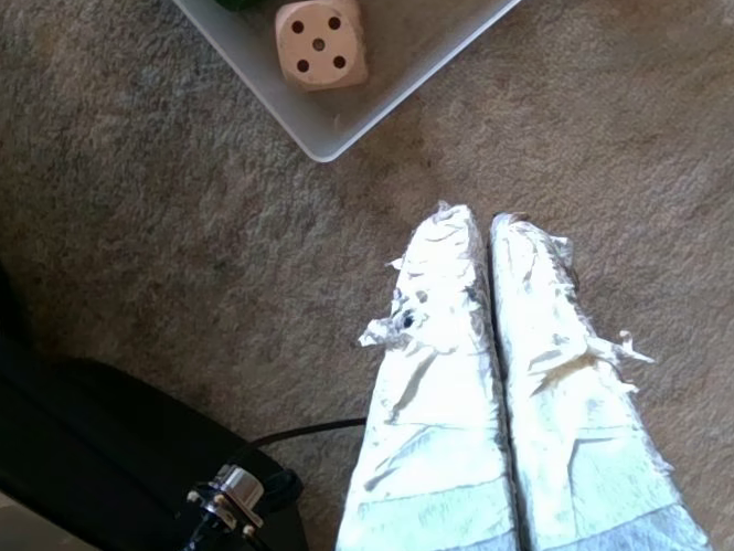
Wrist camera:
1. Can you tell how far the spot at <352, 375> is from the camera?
Close to 21.3 inches.
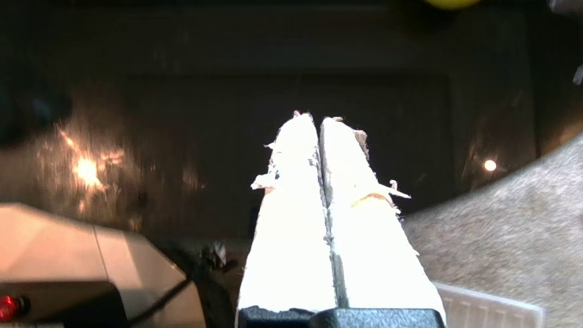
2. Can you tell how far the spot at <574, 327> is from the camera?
Close to 27.7 inches.
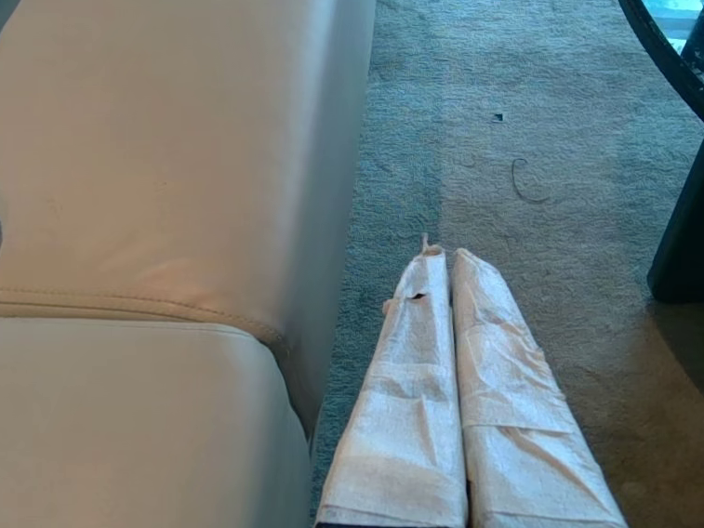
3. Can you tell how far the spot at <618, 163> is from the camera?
Close to 38.2 inches.
